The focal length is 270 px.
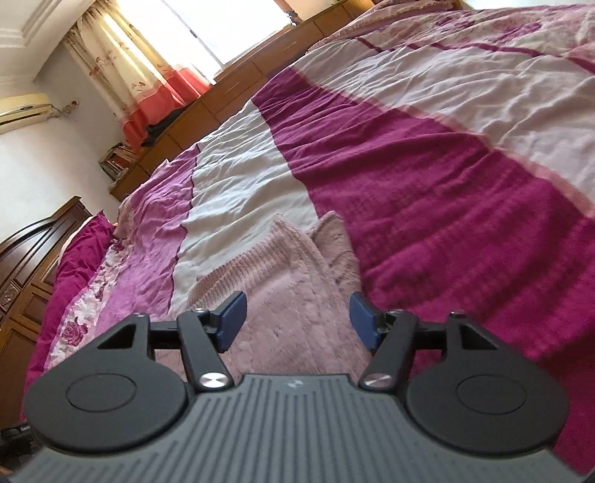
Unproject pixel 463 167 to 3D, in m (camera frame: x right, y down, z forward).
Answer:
(0.151, -0.058, 0.214)

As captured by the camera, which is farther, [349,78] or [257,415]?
[349,78]

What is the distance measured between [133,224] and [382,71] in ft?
3.650

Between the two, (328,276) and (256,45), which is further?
(256,45)

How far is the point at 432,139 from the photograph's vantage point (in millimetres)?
253

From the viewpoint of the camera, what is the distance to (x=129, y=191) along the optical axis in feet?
7.356

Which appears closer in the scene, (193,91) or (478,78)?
(478,78)

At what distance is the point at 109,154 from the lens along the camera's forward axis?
7.406 ft

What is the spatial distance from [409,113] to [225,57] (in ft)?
8.983

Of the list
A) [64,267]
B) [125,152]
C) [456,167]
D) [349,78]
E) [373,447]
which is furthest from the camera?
[125,152]

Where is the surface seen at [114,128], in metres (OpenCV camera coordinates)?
(-1.855, -1.046, 2.231)

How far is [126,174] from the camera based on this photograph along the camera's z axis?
219.2 centimetres

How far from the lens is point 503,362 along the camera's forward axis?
2.01 inches

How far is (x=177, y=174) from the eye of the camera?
99.6 cm

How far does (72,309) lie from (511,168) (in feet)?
3.988

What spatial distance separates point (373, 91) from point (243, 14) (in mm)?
2647

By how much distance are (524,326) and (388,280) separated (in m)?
0.109

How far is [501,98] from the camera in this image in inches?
8.67

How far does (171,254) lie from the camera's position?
22.43 inches

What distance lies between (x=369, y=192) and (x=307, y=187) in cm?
12.3

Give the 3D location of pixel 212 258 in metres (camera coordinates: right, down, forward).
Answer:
(-0.136, 0.045, 0.431)

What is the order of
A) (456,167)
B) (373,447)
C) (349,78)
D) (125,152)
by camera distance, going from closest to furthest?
(373,447) < (456,167) < (349,78) < (125,152)

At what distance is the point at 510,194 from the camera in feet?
0.535
